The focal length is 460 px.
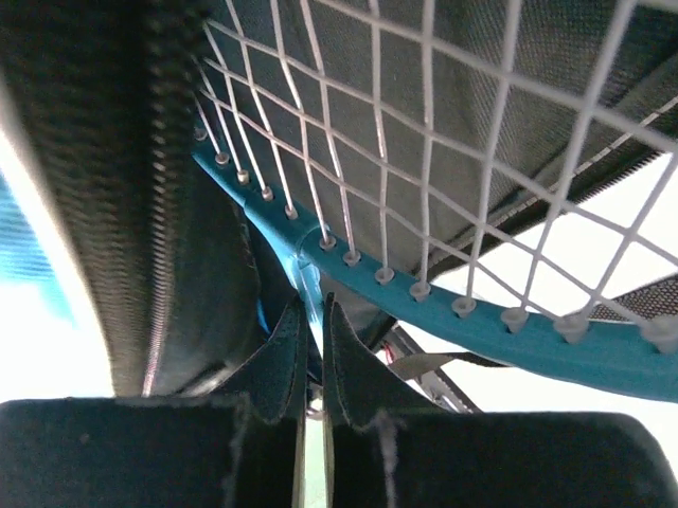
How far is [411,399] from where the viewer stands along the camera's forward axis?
0.256 feet

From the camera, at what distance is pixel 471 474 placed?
0.101ft

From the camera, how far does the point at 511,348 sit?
110mm

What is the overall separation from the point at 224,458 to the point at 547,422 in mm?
23

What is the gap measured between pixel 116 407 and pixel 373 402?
1.84 inches

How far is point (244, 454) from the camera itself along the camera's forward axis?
3.4 cm

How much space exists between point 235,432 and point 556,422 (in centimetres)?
2.3

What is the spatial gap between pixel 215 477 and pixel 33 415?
0.015 meters

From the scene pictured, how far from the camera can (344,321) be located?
0.120 meters

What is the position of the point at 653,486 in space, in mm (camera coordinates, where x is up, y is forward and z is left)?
(-16, 31, -21)

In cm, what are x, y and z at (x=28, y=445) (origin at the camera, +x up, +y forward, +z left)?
(-1.3, 3.1, 2.2)

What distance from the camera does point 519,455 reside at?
32 mm

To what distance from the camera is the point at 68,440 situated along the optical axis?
31 mm

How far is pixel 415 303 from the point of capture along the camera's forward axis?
4.93 inches

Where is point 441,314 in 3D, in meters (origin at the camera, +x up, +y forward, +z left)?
(-0.016, 0.121, -0.027)

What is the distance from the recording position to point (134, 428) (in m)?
0.032
